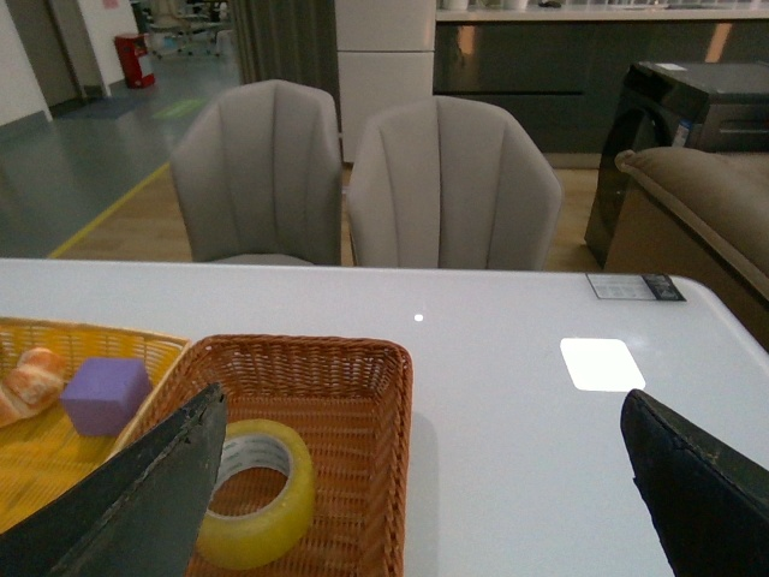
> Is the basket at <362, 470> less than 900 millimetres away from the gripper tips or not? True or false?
True
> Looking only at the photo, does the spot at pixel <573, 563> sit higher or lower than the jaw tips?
Lower
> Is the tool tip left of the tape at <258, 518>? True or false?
False
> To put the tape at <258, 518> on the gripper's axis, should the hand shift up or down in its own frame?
down
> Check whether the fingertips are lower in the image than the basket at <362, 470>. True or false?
False
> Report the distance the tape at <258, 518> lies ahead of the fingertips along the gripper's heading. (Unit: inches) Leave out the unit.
6.1
